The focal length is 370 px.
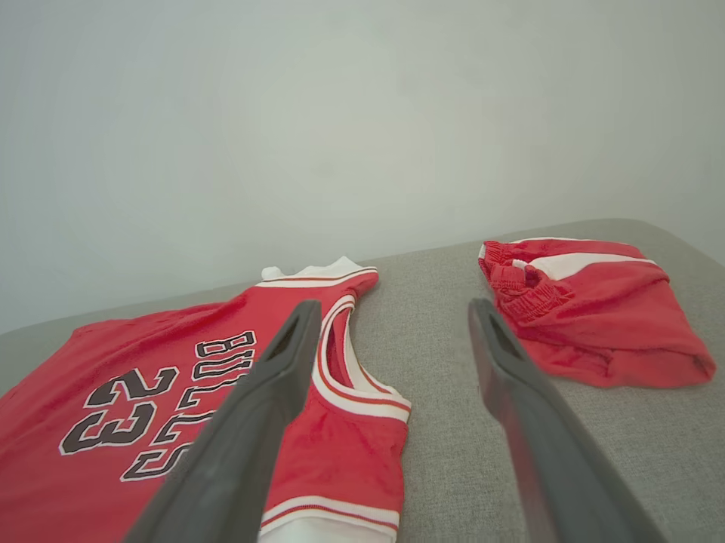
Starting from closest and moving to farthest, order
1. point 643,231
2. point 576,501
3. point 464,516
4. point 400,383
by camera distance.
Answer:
point 576,501, point 464,516, point 400,383, point 643,231

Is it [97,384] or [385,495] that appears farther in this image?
[97,384]

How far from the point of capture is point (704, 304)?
0.938ft

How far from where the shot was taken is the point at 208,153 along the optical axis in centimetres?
59.5

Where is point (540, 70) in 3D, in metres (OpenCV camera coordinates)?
(0.248, -0.283, 0.491)

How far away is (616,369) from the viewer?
0.769 ft

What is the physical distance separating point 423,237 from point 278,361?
1.845 feet

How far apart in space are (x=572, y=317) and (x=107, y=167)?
68.9cm

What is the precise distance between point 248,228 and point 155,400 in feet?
1.206

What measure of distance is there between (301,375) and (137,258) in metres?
0.718

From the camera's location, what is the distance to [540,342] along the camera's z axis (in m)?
0.269

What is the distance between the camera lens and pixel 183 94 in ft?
1.819

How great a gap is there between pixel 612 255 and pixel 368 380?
0.244 meters

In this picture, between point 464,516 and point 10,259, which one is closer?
point 464,516

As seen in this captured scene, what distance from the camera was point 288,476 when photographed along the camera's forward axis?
230mm

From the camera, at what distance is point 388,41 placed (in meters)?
0.495

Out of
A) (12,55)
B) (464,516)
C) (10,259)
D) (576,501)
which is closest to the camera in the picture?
(576,501)

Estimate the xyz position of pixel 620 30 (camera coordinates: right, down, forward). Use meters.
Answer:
(0.349, -0.330, 0.457)

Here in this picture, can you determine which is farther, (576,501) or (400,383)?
(400,383)

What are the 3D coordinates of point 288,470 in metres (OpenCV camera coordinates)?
(-0.045, 0.124, 0.235)

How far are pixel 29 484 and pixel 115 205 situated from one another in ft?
1.554

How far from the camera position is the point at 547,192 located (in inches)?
22.53

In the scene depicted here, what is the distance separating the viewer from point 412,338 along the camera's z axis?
323 mm
